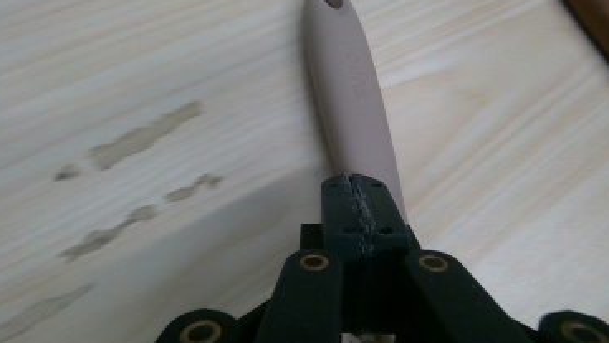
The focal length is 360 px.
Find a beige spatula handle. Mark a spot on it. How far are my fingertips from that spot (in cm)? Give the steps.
Where the fingertips would meet: at (350, 206), depth ≈ 11.4 cm
Beige spatula handle: at (341, 70), depth ≈ 11.1 cm
Forward = object depth - fingertip depth = 11.1 - 11.4 = -0.3 cm
Right of the fingertips ≈ -0.3 cm
Down from the fingertips ≈ -4.2 cm
Total distance = √(forward² + right² + down²) = √((-0.3)² + (-0.3)² + (-4.2)²) = 4.2 cm
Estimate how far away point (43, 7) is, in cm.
12.7
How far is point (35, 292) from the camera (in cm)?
10.6
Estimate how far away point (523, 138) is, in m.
0.148
